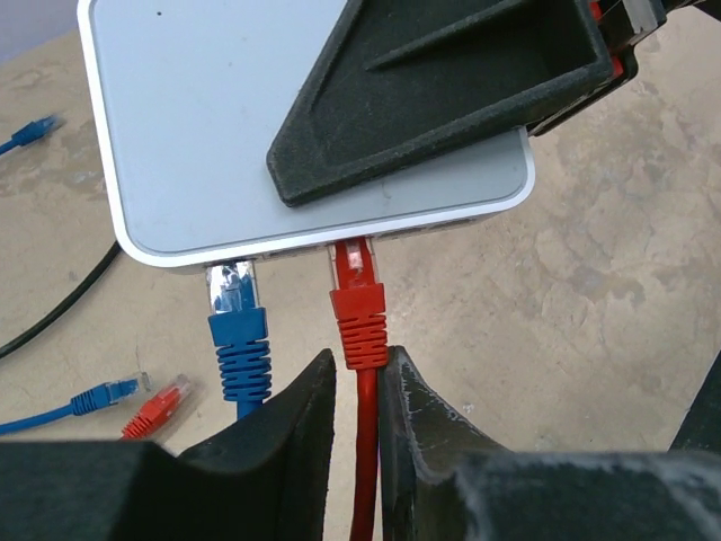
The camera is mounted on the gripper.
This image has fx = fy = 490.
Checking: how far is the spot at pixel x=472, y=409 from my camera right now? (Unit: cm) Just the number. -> 27.4
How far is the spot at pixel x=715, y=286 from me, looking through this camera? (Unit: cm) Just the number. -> 30.5
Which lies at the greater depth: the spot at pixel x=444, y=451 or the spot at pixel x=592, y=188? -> spot at pixel x=592, y=188
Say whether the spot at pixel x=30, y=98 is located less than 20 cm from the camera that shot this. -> no
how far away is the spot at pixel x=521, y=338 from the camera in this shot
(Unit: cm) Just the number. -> 29.7
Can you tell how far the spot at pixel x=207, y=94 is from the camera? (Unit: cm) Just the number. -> 11.2
